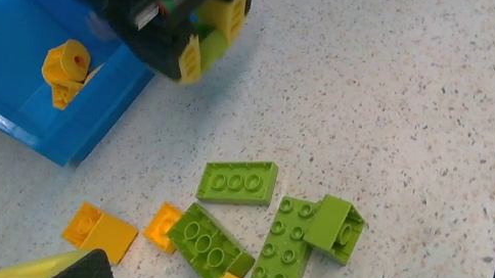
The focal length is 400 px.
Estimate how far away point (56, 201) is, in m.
0.405
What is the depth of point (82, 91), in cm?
39.8
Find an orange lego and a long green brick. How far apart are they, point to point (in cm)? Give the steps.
Orange lego: at (93, 229), depth ≈ 29.9 cm
Long green brick: at (281, 263), depth ≈ 25.9 cm
Offset across the image ≈ 14.5 cm
Depth offset = 29.9 − 25.9 = 4.0 cm
Distance = √(offset across the image² + depth offset²) = √(14.5² + 4.0²) = 15.0 cm
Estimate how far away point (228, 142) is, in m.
0.353
